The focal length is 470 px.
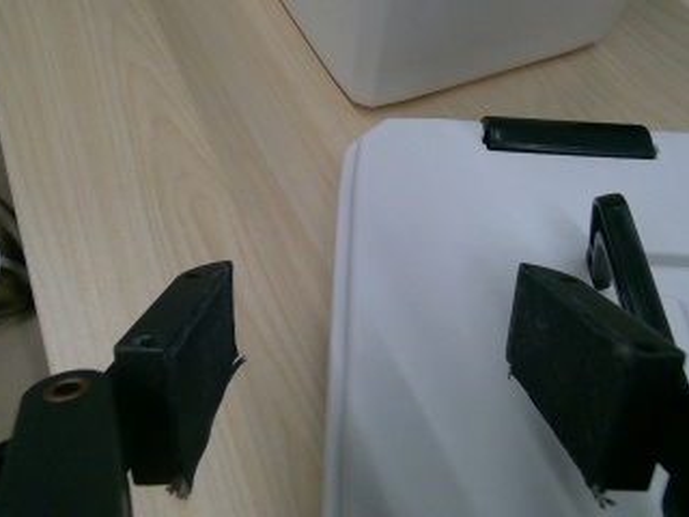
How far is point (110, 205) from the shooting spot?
195 mm

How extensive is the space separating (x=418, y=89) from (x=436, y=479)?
172 mm

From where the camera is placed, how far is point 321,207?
0.661 ft

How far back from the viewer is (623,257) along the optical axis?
0.441 ft

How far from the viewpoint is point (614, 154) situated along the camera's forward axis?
18.8 centimetres

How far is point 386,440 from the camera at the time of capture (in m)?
0.133

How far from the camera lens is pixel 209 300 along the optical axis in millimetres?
87

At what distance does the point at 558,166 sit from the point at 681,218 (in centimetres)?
4.7

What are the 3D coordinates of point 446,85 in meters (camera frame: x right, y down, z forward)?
(0.050, -0.086, 0.233)

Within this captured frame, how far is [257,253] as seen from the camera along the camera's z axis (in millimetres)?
189

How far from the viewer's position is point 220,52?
0.797 feet

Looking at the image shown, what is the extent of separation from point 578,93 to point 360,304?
180 mm

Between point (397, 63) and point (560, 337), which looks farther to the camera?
point (397, 63)

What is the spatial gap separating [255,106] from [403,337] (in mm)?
141

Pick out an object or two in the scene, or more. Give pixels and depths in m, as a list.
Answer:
- black latch (567, 136): 0.188 m
- black handle (629, 263): 0.133 m

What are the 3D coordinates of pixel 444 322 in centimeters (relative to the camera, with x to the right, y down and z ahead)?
(3.2, 2.0, 15.1)

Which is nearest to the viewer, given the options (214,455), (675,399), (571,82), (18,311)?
(675,399)
